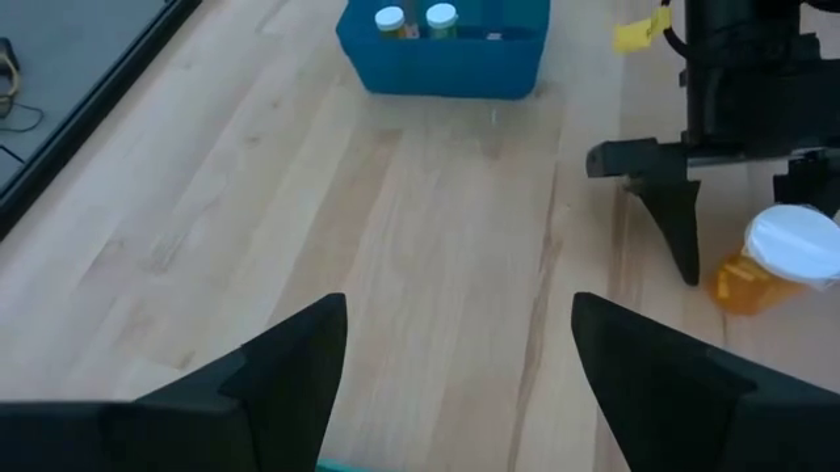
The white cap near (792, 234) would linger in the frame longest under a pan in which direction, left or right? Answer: right
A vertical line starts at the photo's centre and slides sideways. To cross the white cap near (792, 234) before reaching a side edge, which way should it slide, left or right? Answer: right
